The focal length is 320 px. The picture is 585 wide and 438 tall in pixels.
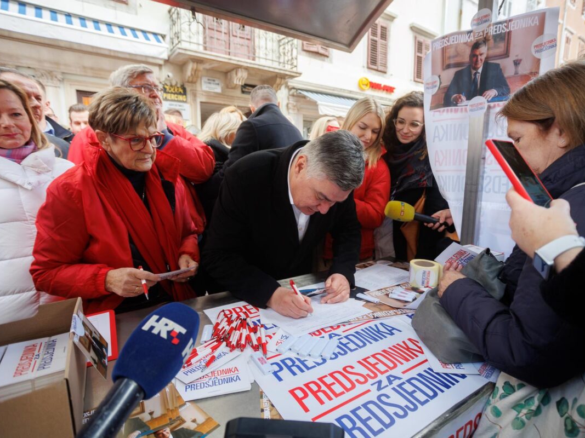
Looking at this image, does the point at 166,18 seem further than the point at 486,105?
Yes

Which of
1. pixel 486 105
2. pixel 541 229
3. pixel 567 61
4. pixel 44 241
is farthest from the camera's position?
pixel 486 105

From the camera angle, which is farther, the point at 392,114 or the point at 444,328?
the point at 392,114

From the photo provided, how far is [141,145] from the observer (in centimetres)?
159

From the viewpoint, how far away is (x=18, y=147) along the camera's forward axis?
170cm

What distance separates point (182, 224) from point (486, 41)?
2005 millimetres

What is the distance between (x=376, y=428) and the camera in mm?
796

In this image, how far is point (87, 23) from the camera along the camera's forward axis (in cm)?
715

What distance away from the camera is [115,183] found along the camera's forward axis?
1.57m

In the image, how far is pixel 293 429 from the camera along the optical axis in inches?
22.9

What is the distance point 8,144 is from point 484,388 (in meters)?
2.33

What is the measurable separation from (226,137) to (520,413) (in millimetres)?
3010

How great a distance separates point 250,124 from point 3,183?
1.50 m

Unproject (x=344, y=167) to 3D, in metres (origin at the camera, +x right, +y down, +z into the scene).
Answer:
(0.24, -0.23, 1.42)

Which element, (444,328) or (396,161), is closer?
(444,328)

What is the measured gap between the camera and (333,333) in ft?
4.02

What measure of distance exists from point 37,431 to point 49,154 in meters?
1.63

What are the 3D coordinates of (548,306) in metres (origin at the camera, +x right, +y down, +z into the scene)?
(0.64, 0.22, 0.76)

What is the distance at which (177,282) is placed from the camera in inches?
67.8

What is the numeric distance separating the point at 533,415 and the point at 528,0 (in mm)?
3466

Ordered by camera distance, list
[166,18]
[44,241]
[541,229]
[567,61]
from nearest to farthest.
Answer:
[541,229], [567,61], [44,241], [166,18]

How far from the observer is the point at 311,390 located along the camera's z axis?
3.03 ft

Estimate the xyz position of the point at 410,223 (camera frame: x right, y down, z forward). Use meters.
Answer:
(0.84, 0.03, 2.19)
